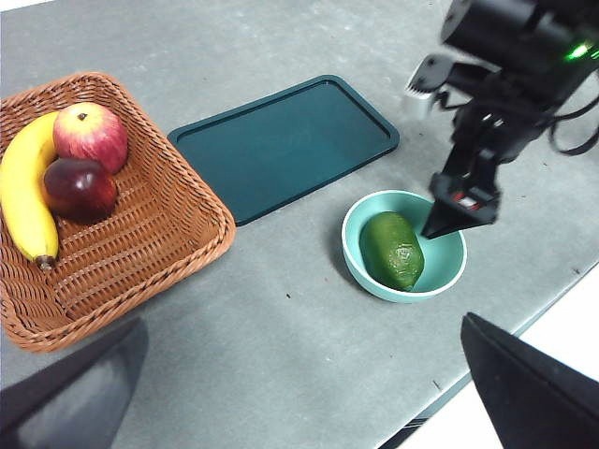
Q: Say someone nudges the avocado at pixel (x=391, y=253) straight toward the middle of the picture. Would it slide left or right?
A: left
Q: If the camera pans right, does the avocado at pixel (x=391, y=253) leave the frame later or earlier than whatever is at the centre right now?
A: later
